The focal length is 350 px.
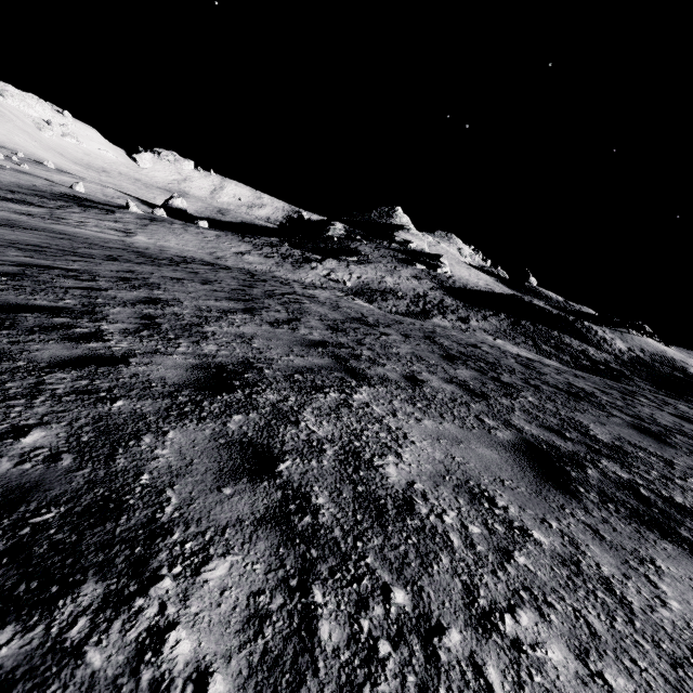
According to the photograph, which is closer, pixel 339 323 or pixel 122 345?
pixel 122 345

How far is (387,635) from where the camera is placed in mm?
1069

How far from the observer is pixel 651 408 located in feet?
29.6

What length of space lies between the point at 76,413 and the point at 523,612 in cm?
239

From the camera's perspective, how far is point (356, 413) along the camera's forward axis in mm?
3154

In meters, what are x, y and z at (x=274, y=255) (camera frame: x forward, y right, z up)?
(32.56, -6.77, 8.60)

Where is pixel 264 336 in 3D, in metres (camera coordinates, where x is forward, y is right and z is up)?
(5.91, -1.40, 0.18)

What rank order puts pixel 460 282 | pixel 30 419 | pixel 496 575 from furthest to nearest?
pixel 460 282, pixel 30 419, pixel 496 575

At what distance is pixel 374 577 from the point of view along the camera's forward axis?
128cm

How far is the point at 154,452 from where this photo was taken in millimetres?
1734

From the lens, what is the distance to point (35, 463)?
145cm

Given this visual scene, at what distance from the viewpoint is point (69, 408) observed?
6.57ft

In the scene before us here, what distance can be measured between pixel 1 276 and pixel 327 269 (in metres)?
29.1

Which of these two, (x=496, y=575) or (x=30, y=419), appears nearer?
(x=496, y=575)

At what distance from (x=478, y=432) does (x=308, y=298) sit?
39.4ft

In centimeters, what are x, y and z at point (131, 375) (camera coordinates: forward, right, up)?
(280, -174, -23)

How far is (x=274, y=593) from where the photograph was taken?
110 centimetres

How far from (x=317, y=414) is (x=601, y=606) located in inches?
77.7

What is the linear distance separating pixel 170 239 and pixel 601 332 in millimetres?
37525

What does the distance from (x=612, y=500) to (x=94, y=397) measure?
3912mm

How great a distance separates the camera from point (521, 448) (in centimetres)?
351

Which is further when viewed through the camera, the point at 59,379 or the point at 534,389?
the point at 534,389

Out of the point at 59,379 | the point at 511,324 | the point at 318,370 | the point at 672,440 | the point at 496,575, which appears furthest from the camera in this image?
the point at 511,324
